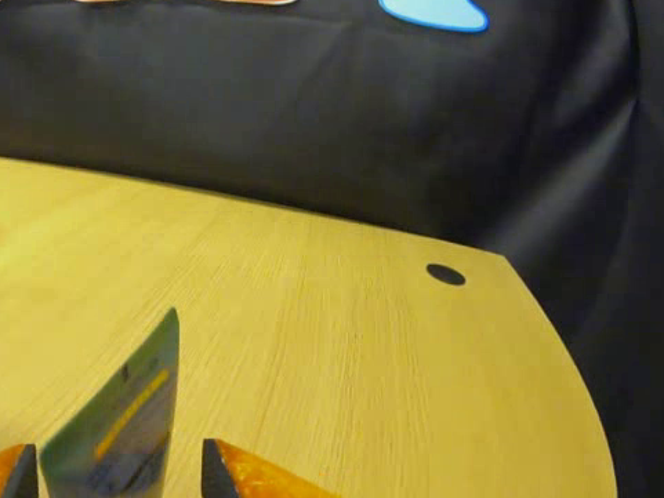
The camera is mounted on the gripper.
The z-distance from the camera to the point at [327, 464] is 26.7 centimeters.
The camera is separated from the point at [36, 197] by 53.1 centimeters.
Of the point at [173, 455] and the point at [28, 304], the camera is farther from the point at [28, 304].
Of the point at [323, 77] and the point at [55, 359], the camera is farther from the point at [323, 77].
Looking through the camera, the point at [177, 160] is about 68.5 centimeters away.
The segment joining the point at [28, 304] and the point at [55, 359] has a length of 8.7 centimeters.
